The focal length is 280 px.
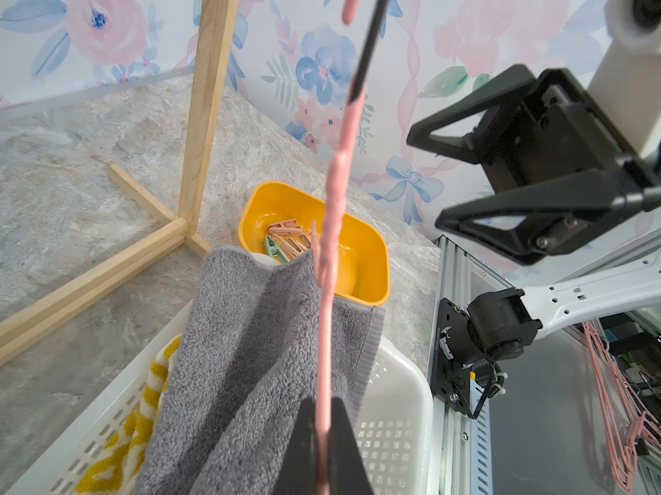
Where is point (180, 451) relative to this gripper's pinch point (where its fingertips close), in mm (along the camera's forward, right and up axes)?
(64, -86, -61)

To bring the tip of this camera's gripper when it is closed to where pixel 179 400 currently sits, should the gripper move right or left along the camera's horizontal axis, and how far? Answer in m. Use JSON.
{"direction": "left", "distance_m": 0.092}

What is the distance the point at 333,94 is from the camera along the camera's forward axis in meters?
0.652

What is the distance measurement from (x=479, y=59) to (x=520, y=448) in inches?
25.07

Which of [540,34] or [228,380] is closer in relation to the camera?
[228,380]

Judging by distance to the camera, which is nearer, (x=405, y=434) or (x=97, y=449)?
(x=97, y=449)

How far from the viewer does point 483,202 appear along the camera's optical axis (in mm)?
153

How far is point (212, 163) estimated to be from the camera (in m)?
0.508

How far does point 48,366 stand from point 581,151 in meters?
0.444

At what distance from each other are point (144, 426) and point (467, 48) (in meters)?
0.681

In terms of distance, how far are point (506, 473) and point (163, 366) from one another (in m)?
0.504

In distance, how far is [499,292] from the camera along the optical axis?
42.9 centimetres

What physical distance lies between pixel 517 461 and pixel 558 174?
0.471 meters

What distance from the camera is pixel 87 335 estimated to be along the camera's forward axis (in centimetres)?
27.8

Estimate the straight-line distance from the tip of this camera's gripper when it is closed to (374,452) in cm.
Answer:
24.8

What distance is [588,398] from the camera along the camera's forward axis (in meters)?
0.623

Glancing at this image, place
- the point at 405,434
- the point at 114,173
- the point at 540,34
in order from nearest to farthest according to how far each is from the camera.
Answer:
the point at 405,434 → the point at 114,173 → the point at 540,34

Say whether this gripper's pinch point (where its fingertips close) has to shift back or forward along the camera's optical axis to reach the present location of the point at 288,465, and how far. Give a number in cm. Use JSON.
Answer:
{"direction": "back", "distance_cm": 2.9}

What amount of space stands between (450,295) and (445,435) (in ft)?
0.907

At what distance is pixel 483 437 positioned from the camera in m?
0.436

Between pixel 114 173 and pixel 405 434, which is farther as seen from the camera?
pixel 114 173

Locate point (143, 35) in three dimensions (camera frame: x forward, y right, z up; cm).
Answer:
(53.1, -36.1, 38.3)

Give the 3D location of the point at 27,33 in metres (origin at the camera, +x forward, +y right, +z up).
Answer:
(0.378, -0.421, 0.280)

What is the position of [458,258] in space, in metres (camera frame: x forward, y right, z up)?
(0.718, 0.326, -0.028)

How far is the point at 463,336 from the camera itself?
46.4 centimetres

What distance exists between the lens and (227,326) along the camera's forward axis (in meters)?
0.211

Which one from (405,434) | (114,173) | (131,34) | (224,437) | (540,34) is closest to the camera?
(224,437)
